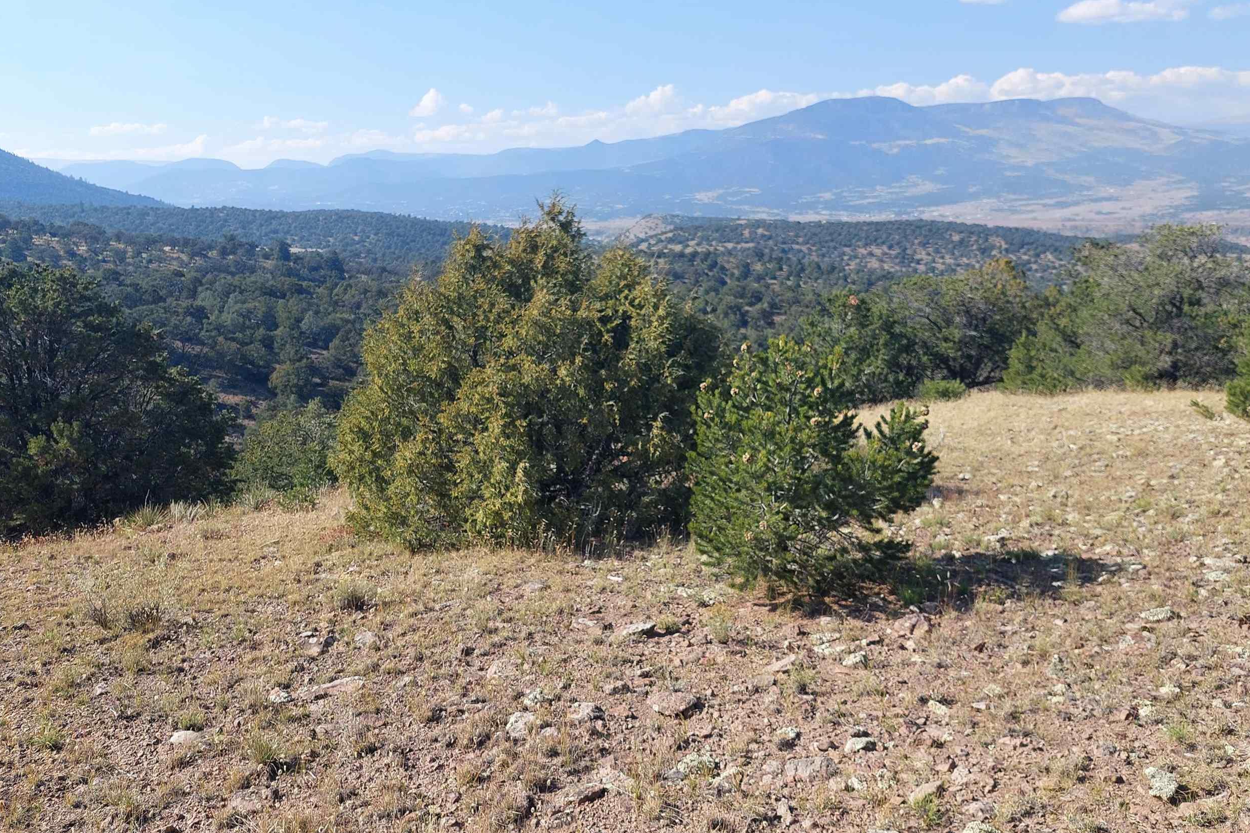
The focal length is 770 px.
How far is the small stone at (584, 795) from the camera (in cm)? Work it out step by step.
Edges: (559, 800), (608, 788)
Real span: about 33.8 cm
Span in pixels = sqrt((608 - 559)^2 + (800 - 788)^2) = 50 px
Distance from the camera = focal length * real span / span in pixels = 770 * 33.8 / 50 = 520.5 cm
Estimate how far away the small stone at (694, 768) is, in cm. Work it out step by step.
Edges: (662, 774), (718, 763)
Real span: about 39.8 cm
Span in pixels = sqrt((718 - 662)^2 + (774 - 763)^2) = 57 px
Distance from the camera = focal length * real span / span in pixels = 770 * 39.8 / 57 = 537.6 cm
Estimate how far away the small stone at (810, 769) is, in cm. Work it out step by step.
Edges: (783, 772), (837, 766)
Real span: about 37.2 cm
Span in pixels = sqrt((837 - 783)^2 + (772 - 766)^2) = 54 px
Distance from the camera = focal length * real span / span in pixels = 770 * 37.2 / 54 = 530.4 cm
